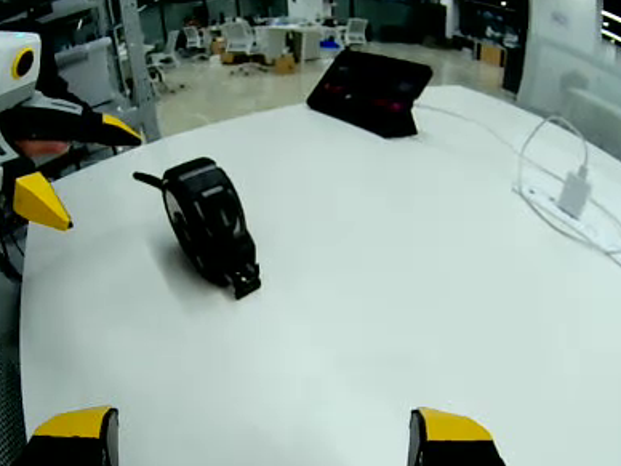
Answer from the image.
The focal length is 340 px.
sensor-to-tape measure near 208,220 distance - 23.6 cm
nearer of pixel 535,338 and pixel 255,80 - pixel 535,338
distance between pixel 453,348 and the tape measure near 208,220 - 20.1 cm
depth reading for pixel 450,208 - 36.1 cm
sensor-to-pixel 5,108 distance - 16.7 cm
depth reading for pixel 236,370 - 20.2 cm
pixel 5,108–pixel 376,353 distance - 33.3 cm
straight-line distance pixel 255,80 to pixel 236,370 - 369.4 cm
